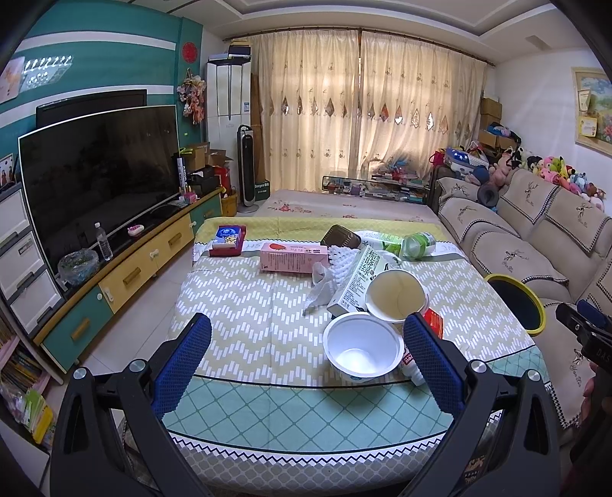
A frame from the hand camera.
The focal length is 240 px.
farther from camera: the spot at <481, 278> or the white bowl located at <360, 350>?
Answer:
spot at <481, 278>
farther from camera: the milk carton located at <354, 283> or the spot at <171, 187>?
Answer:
spot at <171, 187>
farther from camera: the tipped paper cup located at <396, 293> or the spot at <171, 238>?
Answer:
spot at <171, 238>
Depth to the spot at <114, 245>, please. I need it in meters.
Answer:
1.161
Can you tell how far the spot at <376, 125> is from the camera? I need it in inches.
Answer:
98.6
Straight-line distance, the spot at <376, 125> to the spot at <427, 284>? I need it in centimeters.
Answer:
272.1
